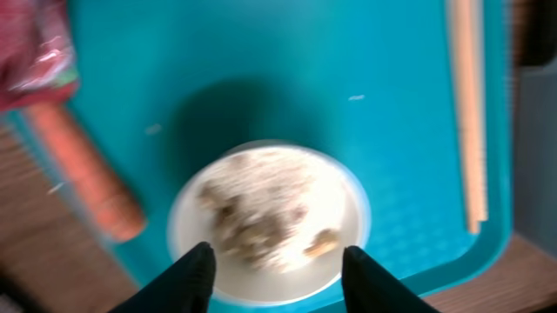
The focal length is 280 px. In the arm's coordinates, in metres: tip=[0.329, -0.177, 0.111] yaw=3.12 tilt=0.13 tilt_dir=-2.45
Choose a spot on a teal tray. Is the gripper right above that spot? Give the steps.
Teal tray: at (215, 74)
Where the gripper would land: (264, 157)
Error right in the picture ≈ -0.030 m
Error up in the picture ≈ 0.049 m
Picture right, in the arm's axes = (cos(yaw), sin(yaw)) = (cos(3.12), sin(3.12)) = (-1.000, 0.022)
Picture up, in the arm's axes = (-sin(yaw), cos(yaw)) = (-0.022, -1.000)
Move = error right * picture right + error up * picture up = -0.030 * (-1.000, 0.022) + 0.049 * (-0.022, -1.000) = (0.029, -0.050) m
New position = tip + move = (0.329, -0.177) + (0.029, -0.050) = (0.358, -0.227) m
Length of the move = sqrt(0.029^2 + (-0.050)^2) = 0.058 m
Lined up (within 0.02 m)? 0.058 >= 0.02, so no
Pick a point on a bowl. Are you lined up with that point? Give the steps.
Bowl: at (248, 287)
Where the gripper would land: (264, 157)
Error right in the picture ≈ -0.012 m
Error up in the picture ≈ -0.087 m
Picture right, in the arm's axes = (cos(yaw), sin(yaw)) = (cos(3.12), sin(3.12)) = (-1.000, 0.022)
Picture up, in the arm's axes = (-sin(yaw), cos(yaw)) = (-0.022, -1.000)
Move = error right * picture right + error up * picture up = -0.012 * (-1.000, 0.022) + (-0.087) * (-0.022, -1.000) = (0.014, 0.087) m
New position = tip + move = (0.329, -0.177) + (0.014, 0.087) = (0.343, -0.090) m
Length of the move = sqrt(0.014^2 + 0.087^2) = 0.088 m
Lined up (within 0.02 m)? 0.088 >= 0.02, so no
